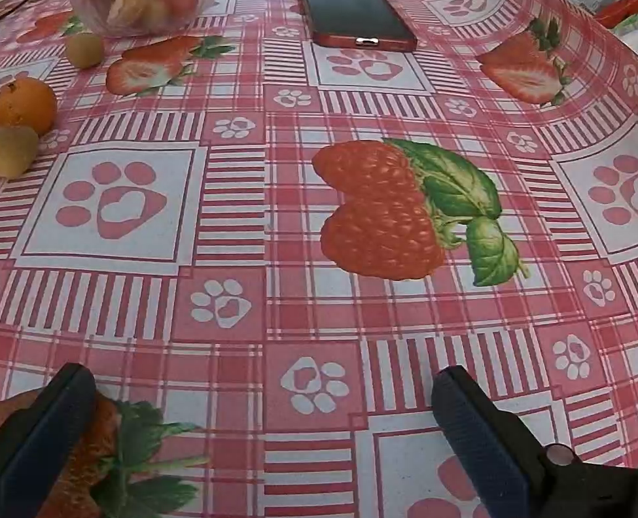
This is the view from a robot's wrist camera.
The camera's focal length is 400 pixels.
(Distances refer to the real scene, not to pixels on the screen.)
Q1. How far off is point column 21, row 444 from point column 273, row 181? No need to be exact.
A1. 13 cm

Q2. Work out which of point column 390, row 476 and point column 21, row 444 is closer to the camera.
A2. point column 21, row 444

Q3. Determine whether point column 582, row 65 is positioned farther from the camera than point column 113, row 373. Reply YES or NO.
A3. YES

Q4. Length of the straight line joining point column 390, row 476 and point column 113, row 373? No need to be exact.
A4. 9 cm

Q5. How far away from the viewer does point column 484, row 447 sit? No need to be exact.
A5. 8 cm

Q6. Depth estimate for point column 273, row 181, please. No need to be exact.
A6. 16 cm

Q7. distance from camera to point column 542, row 321? No need to be exact.
A7. 13 cm

Q8. Report the point-to-point distance between point column 582, row 65 and point column 484, row 447. No need to be exact.
A8. 25 cm

